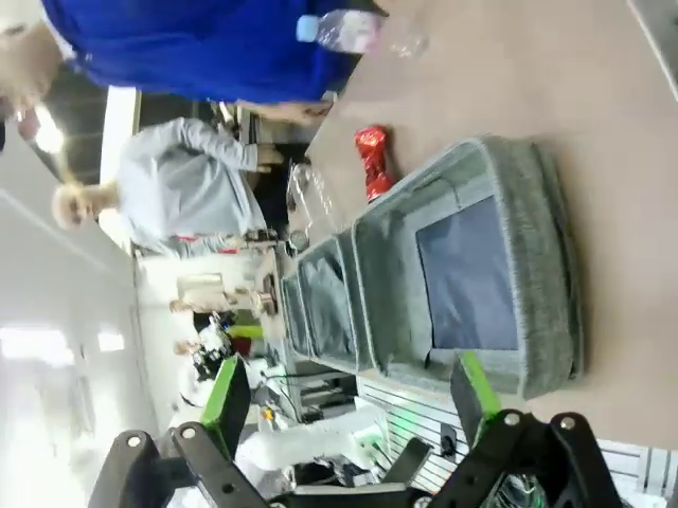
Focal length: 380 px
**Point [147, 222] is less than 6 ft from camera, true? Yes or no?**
Yes

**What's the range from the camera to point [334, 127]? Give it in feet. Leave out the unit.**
2.7

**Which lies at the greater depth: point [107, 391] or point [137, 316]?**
point [137, 316]

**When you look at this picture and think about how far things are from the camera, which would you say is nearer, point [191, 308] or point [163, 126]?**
point [163, 126]

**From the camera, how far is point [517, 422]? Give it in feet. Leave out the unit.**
0.3

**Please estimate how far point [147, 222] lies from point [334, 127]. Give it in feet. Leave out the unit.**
2.6

